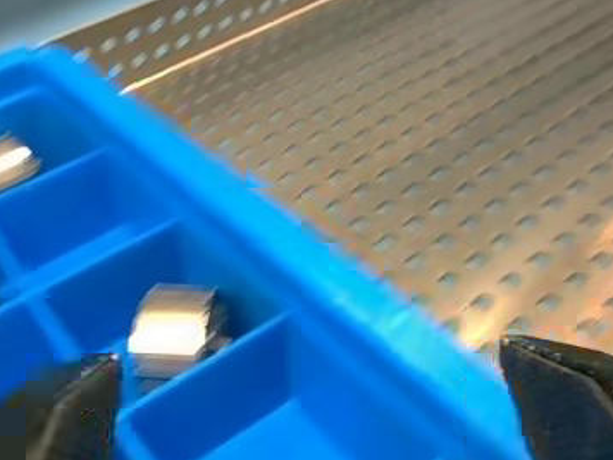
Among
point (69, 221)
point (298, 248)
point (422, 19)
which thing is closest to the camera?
point (298, 248)

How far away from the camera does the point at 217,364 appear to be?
0.595 feet

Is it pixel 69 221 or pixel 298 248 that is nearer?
pixel 298 248

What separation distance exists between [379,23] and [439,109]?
0.104 metres

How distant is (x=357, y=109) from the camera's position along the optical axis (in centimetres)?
36.6

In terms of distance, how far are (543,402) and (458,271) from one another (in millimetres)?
181

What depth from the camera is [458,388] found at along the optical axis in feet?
0.477

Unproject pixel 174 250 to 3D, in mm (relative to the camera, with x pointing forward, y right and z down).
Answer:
(231, -45, 7)

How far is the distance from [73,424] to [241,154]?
0.870 ft

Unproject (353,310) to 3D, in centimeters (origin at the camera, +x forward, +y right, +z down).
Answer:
(16.5, 1.1, 2.0)

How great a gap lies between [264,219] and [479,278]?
110 millimetres

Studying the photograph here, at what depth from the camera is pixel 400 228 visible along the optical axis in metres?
0.291

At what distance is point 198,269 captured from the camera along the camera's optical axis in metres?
0.227

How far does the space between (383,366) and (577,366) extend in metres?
0.075

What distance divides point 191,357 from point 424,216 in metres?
0.138

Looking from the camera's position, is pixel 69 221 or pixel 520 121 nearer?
pixel 69 221

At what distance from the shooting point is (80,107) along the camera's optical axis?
265 mm

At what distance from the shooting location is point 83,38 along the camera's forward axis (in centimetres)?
38.6

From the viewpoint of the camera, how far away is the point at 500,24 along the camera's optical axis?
42.2 centimetres

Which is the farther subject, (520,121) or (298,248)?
(520,121)

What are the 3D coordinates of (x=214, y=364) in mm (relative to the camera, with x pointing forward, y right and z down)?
(180, -25, 36)

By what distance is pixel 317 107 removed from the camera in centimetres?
37.0

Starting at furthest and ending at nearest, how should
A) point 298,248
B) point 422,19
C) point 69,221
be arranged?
point 422,19 → point 69,221 → point 298,248
